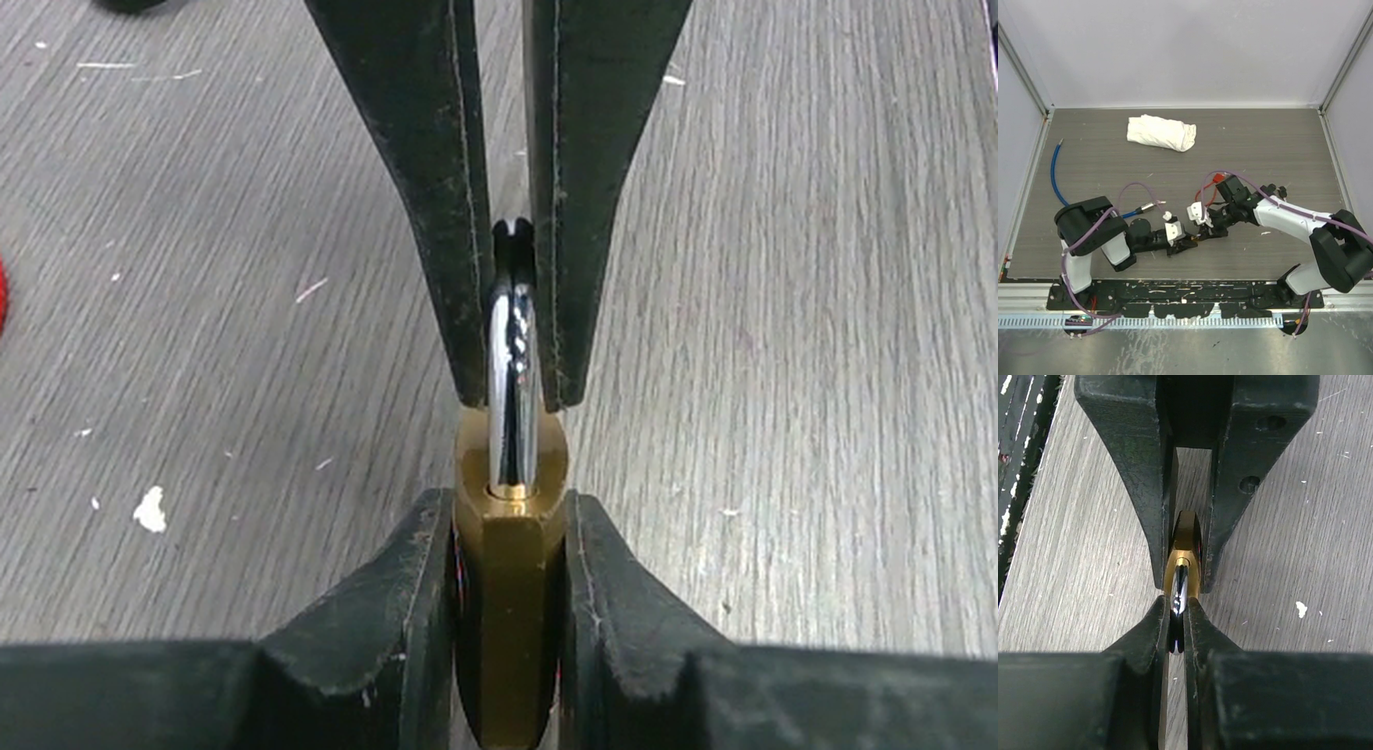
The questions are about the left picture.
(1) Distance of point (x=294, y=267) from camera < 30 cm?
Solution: yep
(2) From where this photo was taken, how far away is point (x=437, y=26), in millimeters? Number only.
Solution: 80
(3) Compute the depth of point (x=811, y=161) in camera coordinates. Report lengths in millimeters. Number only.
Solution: 223
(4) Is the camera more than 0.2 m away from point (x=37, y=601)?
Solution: nope
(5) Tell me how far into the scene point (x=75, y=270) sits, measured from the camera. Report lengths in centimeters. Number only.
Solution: 21
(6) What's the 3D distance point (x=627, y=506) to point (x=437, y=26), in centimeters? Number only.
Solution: 11
